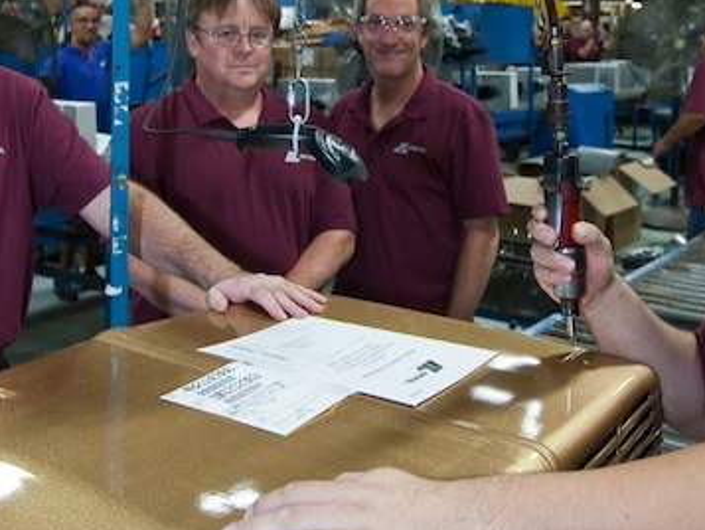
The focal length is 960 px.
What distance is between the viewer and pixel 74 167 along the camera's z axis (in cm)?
170

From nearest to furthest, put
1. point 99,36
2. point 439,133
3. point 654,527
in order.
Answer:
point 654,527 → point 439,133 → point 99,36

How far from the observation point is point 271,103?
7.54 ft

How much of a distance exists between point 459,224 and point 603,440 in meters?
1.68

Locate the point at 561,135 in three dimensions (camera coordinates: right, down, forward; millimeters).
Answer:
(233, -144, 1074)

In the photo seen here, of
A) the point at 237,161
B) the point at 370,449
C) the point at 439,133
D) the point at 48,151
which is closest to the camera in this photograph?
the point at 370,449

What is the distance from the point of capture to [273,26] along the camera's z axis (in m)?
2.23

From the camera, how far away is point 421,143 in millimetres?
2497

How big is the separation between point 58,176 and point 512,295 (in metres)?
2.14

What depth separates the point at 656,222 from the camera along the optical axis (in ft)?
21.3

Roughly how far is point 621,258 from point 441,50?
6.47ft

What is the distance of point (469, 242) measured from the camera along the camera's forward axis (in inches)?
99.9

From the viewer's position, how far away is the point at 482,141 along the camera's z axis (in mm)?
2491

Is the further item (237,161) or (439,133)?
(439,133)

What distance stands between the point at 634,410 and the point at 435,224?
1.55 m

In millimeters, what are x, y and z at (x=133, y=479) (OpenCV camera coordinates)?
(-176, 172, 771)

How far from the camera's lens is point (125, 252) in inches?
49.9

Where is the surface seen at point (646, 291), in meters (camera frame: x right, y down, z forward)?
(0.73, 0.07, 2.38)

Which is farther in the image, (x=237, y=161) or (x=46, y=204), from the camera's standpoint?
(x=237, y=161)

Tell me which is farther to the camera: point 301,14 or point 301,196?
point 301,196

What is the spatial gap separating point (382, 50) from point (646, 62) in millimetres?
5739

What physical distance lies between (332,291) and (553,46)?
171 cm

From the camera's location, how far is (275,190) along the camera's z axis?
6.98 ft
